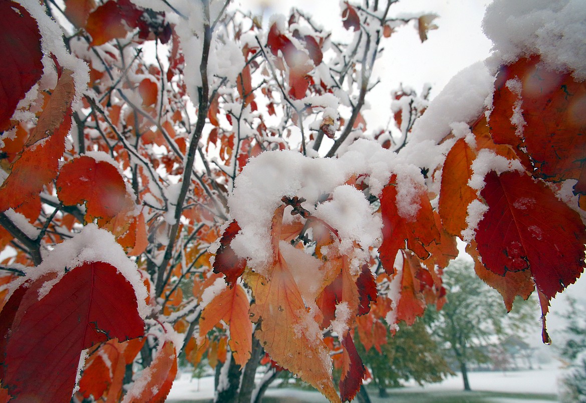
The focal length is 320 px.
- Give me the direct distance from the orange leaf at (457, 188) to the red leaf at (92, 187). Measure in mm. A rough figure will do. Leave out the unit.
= 297
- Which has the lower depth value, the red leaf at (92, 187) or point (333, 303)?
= point (333, 303)
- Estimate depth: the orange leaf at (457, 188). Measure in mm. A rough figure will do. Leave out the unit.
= 183
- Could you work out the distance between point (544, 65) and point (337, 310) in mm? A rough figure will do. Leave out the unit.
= 152
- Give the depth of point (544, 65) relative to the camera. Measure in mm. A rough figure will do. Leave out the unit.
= 144
